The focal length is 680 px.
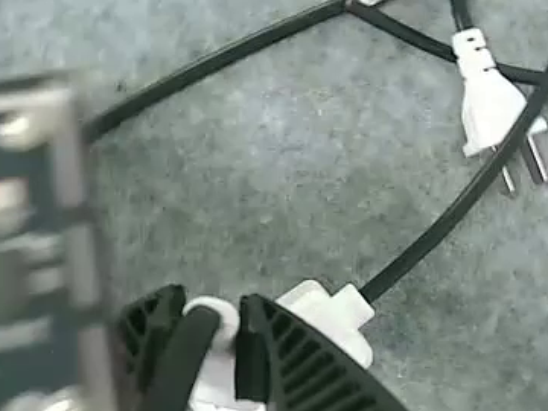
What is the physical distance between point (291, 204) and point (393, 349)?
0.056 meters

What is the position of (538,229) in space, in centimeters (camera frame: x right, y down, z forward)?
(8.5, 0.8, 22.4)

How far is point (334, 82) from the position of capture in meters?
0.223

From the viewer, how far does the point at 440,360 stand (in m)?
0.220

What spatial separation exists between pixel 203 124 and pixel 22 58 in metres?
0.062

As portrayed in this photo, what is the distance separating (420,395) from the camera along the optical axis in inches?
8.65

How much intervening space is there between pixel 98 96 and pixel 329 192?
81 mm

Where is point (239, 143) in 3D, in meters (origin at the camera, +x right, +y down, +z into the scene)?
(-0.011, -0.020, 0.222)

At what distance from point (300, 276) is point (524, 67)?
101mm

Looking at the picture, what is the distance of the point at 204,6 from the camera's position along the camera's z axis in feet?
0.733

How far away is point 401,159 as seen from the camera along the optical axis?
0.223 meters

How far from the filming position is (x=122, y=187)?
21.9 cm

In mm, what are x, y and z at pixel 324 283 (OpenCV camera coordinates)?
(16, 25, 221)

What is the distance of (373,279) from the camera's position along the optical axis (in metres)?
0.220

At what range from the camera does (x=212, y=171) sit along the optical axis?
0.725ft

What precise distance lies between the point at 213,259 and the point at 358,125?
6.4 cm

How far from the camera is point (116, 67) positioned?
222mm
